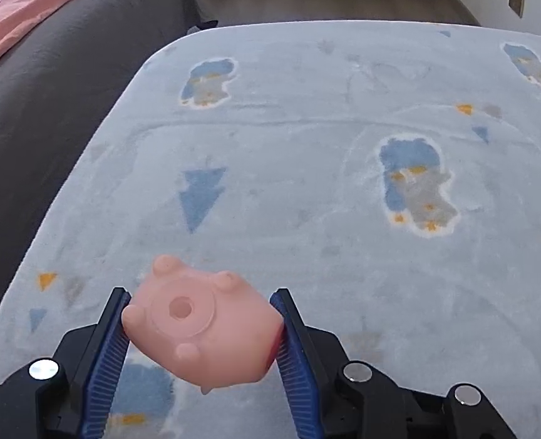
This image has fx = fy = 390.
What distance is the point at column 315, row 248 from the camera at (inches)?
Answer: 8.8in.
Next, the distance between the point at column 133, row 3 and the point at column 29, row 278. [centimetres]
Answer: 70.6cm.
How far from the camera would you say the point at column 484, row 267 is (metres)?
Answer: 0.200m.
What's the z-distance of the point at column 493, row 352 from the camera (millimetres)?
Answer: 170mm.
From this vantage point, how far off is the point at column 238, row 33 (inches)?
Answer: 16.1in.
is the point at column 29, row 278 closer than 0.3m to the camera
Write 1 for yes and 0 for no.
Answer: 1
